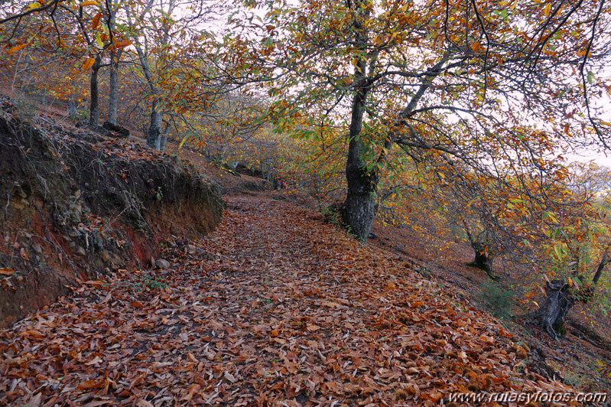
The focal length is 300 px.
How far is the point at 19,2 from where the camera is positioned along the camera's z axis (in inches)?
239

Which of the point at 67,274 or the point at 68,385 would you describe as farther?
the point at 67,274

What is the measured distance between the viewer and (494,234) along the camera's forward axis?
5.79m

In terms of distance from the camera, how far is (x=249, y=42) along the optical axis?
4938 mm

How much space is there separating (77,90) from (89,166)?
12.5m

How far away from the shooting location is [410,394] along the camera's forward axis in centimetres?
261

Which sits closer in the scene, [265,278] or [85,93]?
[265,278]

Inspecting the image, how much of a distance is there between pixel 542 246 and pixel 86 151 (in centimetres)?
834

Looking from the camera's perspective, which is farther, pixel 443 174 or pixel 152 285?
pixel 443 174

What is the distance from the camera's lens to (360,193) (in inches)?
354

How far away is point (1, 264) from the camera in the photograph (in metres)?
3.33

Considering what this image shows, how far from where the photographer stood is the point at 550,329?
452 inches

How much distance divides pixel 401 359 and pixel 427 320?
922mm

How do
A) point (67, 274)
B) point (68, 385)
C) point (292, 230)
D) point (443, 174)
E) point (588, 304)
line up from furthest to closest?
point (588, 304)
point (292, 230)
point (443, 174)
point (67, 274)
point (68, 385)

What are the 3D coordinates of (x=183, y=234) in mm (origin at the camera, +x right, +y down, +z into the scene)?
(-2824, 715, 6930)

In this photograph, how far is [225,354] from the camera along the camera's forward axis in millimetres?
3311

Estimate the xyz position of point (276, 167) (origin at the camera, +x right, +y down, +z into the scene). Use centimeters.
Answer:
(-237, -290, 2445)

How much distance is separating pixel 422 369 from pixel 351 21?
544 cm

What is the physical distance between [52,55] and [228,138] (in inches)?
162

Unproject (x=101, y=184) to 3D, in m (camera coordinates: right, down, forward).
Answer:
(-3.63, -0.33, 5.34)

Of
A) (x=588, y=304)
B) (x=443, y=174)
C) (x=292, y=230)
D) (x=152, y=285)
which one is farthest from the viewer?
(x=588, y=304)

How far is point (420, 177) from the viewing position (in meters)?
6.76

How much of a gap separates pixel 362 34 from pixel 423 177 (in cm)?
316
